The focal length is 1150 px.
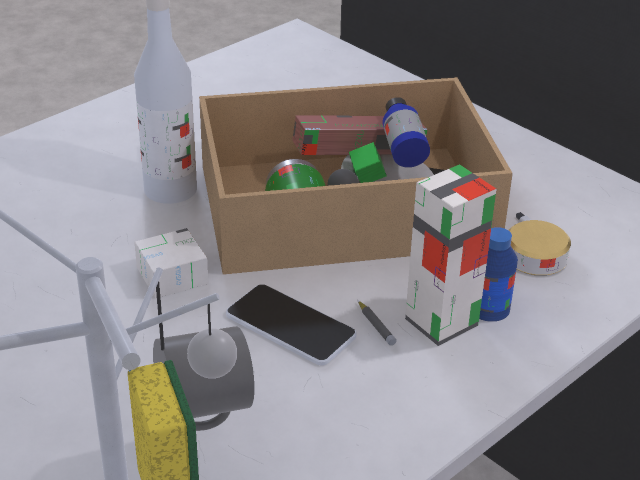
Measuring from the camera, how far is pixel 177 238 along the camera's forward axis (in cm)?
148.2

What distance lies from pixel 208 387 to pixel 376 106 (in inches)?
26.51

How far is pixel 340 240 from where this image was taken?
1.495 metres

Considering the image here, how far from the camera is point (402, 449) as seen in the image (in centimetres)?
125.1

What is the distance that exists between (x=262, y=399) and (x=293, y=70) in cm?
79.2

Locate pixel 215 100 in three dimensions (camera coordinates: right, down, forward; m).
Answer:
(-0.148, -0.198, 1.627)

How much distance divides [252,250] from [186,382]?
37.6cm

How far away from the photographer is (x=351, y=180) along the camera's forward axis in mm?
1538

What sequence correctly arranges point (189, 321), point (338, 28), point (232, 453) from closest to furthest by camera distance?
point (232, 453), point (189, 321), point (338, 28)

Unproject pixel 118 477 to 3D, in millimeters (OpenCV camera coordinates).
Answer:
(-186, 219, 1055)

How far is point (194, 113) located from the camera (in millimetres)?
1824

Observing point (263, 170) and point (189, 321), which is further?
point (263, 170)

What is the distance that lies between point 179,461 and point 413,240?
62.8 centimetres

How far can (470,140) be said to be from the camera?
5.331 ft

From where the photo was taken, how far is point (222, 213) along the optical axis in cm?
143.6

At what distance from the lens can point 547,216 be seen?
1.613 m

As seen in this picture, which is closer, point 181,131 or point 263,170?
point 181,131

